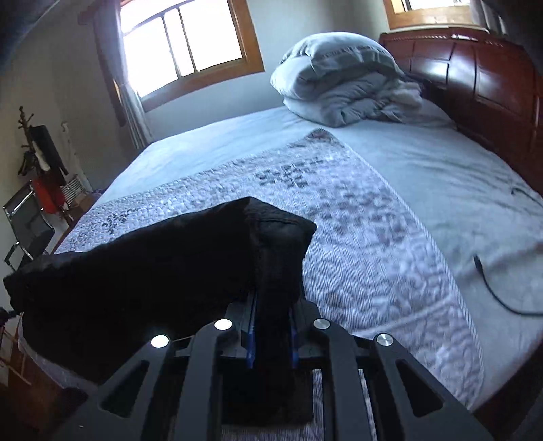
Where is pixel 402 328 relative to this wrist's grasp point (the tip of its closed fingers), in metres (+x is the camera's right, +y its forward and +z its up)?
(0.154, 0.063, -0.081)

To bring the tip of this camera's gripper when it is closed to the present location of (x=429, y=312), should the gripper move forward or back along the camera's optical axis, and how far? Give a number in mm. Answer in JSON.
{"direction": "forward", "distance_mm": 63}

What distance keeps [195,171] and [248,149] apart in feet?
0.76

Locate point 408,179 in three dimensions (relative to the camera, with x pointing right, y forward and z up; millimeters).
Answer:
(315, 395, 117)

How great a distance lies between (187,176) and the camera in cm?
74.1

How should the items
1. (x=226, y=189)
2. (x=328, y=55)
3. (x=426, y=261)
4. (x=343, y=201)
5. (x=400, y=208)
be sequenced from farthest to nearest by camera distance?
(x=328, y=55), (x=226, y=189), (x=343, y=201), (x=400, y=208), (x=426, y=261)

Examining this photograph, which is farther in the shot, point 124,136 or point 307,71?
point 124,136

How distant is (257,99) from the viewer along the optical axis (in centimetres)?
177.0

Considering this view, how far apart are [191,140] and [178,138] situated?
10.24 inches

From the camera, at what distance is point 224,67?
157.6 centimetres

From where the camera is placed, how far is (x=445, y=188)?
34.2 cm

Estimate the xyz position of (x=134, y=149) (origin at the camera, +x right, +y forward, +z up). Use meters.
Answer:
(-1.640, 1.960, 0.971)

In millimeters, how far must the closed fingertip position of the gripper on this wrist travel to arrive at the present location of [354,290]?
162

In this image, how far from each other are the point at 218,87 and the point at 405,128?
1793 mm

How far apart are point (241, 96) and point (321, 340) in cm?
218.7

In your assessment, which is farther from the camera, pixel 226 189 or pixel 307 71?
pixel 307 71

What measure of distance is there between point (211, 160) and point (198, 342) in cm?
85.0

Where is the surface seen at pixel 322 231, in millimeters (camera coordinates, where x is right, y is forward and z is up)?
(85, 338, -2)

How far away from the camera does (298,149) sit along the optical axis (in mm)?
656

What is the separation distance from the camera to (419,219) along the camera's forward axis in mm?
301

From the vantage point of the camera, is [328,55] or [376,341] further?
[328,55]

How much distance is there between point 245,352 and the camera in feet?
0.21

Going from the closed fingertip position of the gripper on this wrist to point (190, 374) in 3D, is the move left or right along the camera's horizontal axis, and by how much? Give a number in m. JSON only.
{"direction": "left", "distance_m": 0.025}

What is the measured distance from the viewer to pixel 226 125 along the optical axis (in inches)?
50.30

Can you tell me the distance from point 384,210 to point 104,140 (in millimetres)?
2948

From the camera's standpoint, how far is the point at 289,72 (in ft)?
2.68

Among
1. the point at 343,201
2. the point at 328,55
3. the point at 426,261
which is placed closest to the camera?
the point at 426,261
